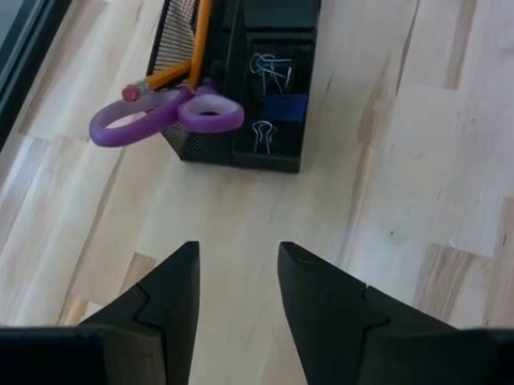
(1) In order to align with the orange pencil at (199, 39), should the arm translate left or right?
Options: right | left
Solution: left
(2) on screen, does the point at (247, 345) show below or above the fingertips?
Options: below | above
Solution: below
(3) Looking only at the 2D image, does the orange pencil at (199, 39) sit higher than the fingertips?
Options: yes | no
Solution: yes
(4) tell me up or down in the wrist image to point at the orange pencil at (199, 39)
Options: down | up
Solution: up
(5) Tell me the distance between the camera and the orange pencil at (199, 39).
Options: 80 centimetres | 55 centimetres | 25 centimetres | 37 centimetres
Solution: 25 centimetres
